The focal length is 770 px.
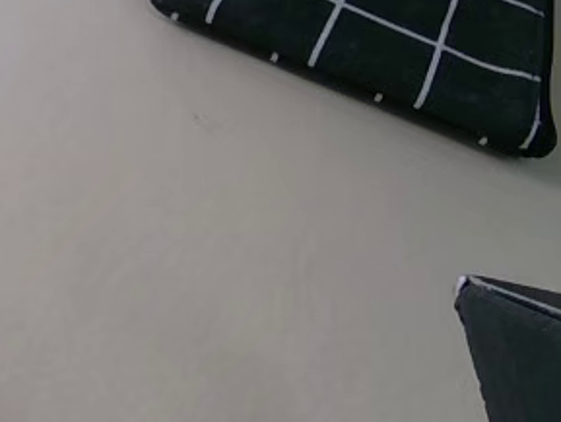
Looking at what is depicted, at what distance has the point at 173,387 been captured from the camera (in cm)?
16.2

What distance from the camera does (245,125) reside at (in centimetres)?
22.3

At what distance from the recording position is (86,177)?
19.3 centimetres

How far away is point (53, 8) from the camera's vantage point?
0.230m

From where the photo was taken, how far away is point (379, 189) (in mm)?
226

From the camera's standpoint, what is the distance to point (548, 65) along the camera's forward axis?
0.279 metres

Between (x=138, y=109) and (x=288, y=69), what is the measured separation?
0.184ft

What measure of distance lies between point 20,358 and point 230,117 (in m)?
0.097

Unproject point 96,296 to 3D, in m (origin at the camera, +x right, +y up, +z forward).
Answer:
(-0.042, -0.019, 0.171)

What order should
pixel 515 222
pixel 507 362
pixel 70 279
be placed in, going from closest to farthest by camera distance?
1. pixel 507 362
2. pixel 70 279
3. pixel 515 222

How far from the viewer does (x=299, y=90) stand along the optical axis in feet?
0.796

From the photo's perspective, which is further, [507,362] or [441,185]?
[441,185]

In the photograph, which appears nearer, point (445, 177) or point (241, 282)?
point (241, 282)

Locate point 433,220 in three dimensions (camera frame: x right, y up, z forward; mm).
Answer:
(41, -3, 226)

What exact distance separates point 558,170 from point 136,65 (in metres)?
0.133

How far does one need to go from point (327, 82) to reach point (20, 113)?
0.097 metres

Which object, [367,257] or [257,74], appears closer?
[367,257]

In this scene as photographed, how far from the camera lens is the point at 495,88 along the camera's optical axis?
263 millimetres

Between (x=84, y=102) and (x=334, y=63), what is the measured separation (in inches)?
3.19

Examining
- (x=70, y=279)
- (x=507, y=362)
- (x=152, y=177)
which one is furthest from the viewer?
(x=152, y=177)

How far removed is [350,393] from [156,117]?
0.299 ft

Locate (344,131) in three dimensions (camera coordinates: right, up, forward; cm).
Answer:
(1.8, 2.3, 23.6)

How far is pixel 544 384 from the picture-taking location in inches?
3.42
